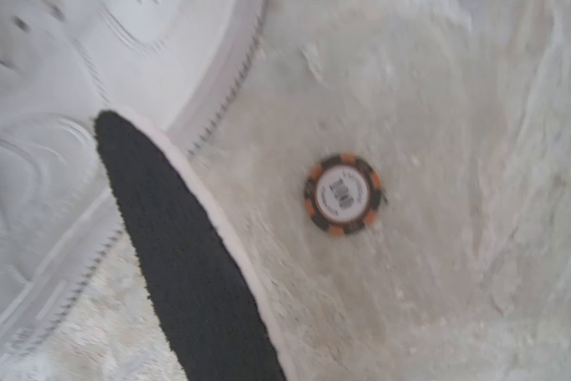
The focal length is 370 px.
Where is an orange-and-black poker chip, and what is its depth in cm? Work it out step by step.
Location: (343, 186)
Opposite edges: (336, 154), (349, 233)
Apparent size = √((349 − 336)² + (233 − 154)²) = 80 px
True size ≈ 3.9 cm
Depth = focal length × true size ÷ apparent size = 370 × 3.9 ÷ 80 = 18.0 cm
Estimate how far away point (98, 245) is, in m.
0.20
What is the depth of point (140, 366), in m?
0.20
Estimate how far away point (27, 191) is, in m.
0.14
